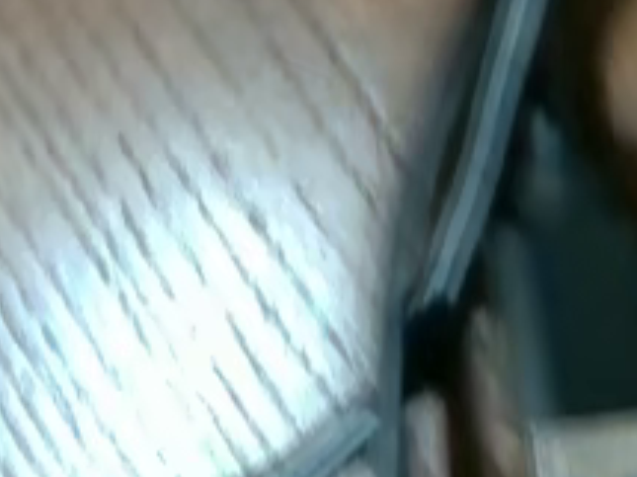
How much distance separates the camera from the spot at (487, 309)? (in m) Tell me briefly. Answer: Maybe 0.091 meters.
Depth reading at the spot at (253, 51)? (in m) Tell me briefly. Answer: Approximately 0.097 meters.
Would you say the spot at (425, 128) lies more than 0.2 meters from where the camera is? Write 1 for yes and 0 for no. Answer: 0
Checking: how far is the spot at (197, 208) from my camera right now? (in m) Answer in a sentence. Answer: The spot at (197, 208) sits about 0.101 meters away.
Estimate depth: the spot at (241, 60). (in m) Tell me briefly. Answer: 0.098 meters from the camera.
